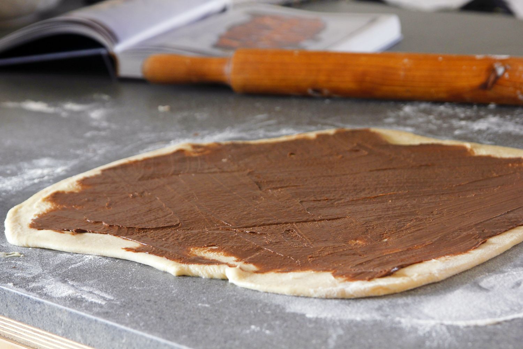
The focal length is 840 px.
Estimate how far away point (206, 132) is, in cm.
74.6
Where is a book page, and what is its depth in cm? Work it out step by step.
Location: (261, 32)
Edge pixels: (133, 49), (380, 15)
Span in pixels = sqrt((380 - 133)^2 + (49 - 15)^2) = 249 px
Real span ≈ 27.0 cm
Depth = focal length * real span / span in pixels = 840 * 27.0 / 249 = 91.1 cm
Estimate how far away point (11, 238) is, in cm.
58.4
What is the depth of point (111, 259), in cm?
56.1
